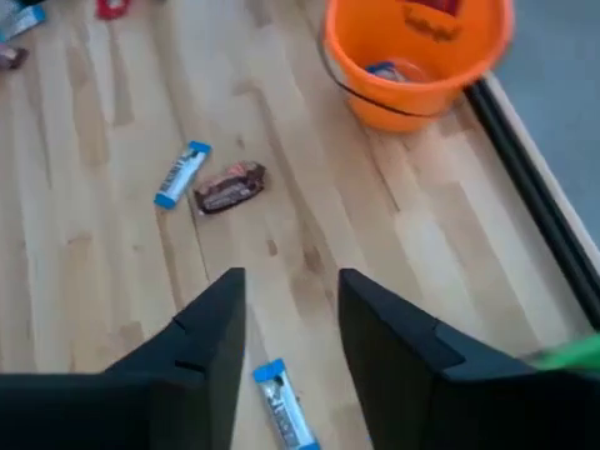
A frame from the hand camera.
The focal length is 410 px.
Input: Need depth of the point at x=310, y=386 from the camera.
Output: 421 mm.
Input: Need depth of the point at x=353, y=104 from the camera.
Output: 475 mm.
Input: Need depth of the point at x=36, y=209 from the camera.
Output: 504 mm.
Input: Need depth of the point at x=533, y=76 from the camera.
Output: 1441 mm.
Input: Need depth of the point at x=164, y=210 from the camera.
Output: 491 mm.
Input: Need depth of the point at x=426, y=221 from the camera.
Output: 464 mm.
